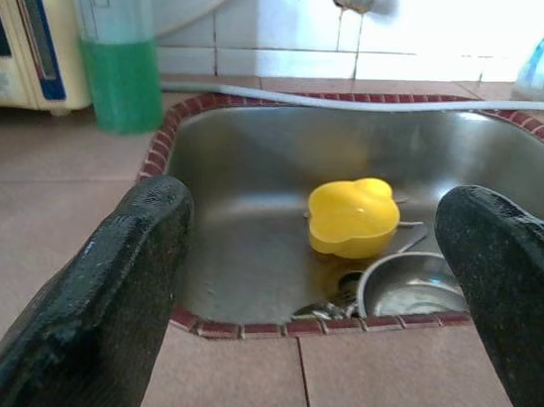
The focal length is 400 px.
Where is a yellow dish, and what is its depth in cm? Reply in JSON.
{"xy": [354, 214], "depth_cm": 47.6}
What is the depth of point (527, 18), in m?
0.547
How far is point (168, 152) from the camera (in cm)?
35.3
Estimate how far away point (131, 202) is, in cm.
8.1
